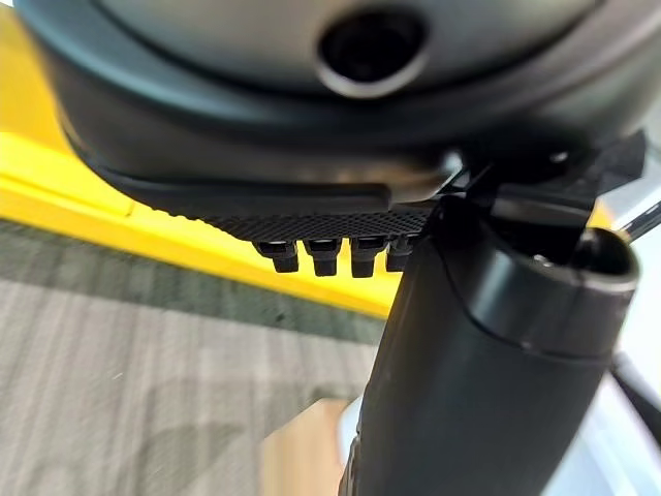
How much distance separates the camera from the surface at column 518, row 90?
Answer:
About 0.046 m.
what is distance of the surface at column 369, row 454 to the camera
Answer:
About 0.086 m.
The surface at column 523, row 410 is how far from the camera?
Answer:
About 0.062 m.
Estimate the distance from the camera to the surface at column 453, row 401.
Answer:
About 0.066 m.
